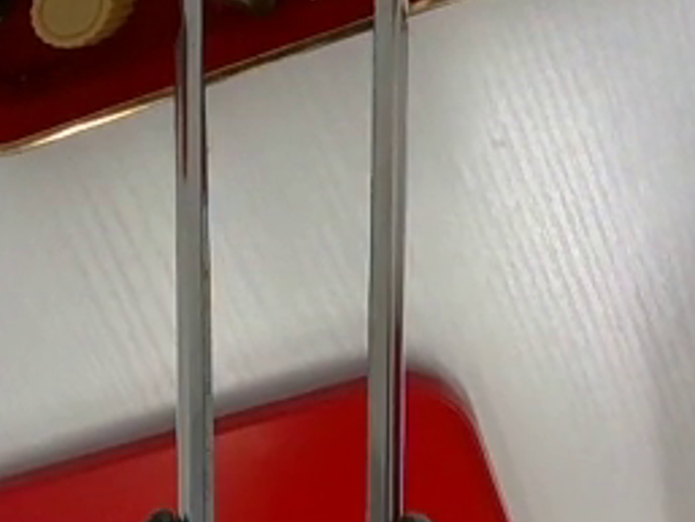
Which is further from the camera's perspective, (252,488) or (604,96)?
(252,488)

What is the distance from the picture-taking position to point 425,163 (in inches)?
10.91

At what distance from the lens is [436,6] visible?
0.814 feet

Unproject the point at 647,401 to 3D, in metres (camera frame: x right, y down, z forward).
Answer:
(0.083, 0.039, 0.295)

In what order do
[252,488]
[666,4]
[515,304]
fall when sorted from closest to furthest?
1. [666,4]
2. [515,304]
3. [252,488]

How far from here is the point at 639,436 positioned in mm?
299

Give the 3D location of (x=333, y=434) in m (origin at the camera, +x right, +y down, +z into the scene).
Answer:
(-0.004, 0.050, 0.300)

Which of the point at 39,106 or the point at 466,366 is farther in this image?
the point at 466,366

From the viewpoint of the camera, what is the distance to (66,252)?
11.52 inches

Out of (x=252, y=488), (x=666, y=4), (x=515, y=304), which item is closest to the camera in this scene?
(x=666, y=4)

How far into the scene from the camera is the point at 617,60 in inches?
10.47

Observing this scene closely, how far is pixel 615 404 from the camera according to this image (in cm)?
29.6

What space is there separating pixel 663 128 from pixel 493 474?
0.107m

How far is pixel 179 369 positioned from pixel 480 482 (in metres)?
0.092

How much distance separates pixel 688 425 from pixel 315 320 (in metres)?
0.109

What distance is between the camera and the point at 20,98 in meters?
0.272

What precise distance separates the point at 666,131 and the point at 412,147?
63 mm

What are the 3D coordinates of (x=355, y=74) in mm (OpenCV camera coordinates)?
(2, -45, 271)

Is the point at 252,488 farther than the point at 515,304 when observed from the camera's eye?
Yes

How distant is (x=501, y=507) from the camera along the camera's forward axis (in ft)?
1.003

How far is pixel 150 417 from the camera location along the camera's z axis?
30.8cm

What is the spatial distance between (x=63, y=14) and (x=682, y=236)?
0.162 meters

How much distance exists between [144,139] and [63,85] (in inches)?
0.95
